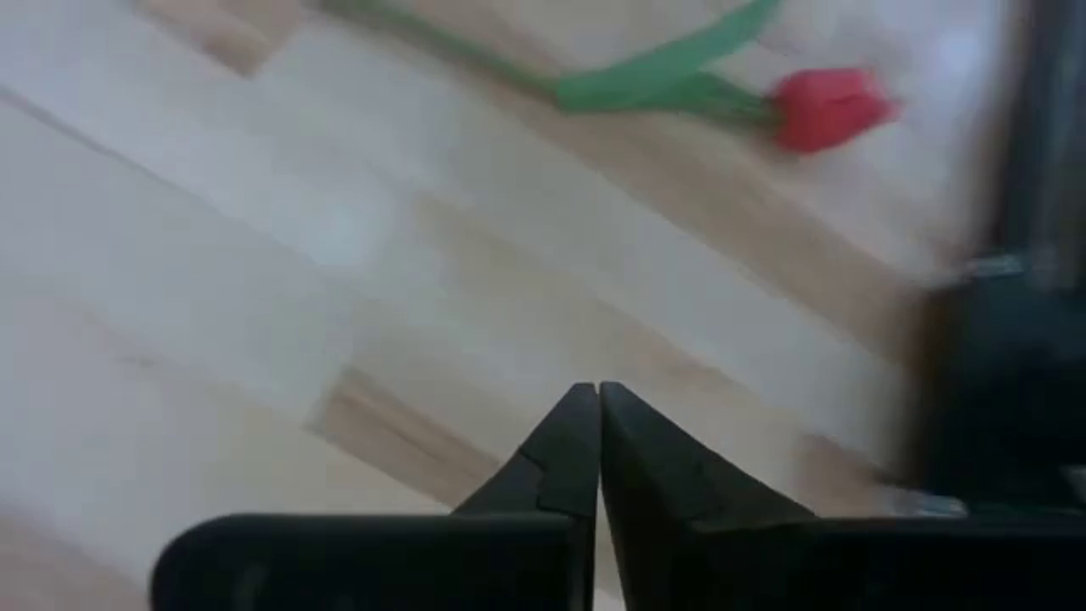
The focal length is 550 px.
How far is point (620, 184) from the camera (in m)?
0.214
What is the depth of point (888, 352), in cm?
22.9
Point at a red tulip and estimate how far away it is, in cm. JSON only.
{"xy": [828, 104], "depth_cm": 21.9}
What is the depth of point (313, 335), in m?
0.171
